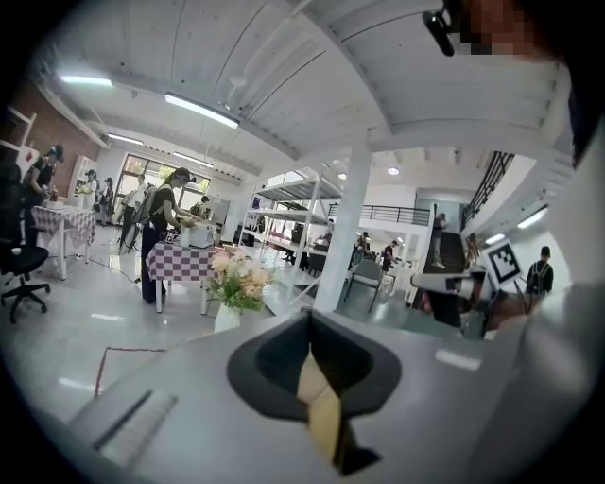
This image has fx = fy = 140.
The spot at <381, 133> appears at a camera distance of five feet.
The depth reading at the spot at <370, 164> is six feet.
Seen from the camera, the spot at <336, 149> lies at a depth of seven feet.
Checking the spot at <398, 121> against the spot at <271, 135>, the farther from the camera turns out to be the spot at <271, 135>.
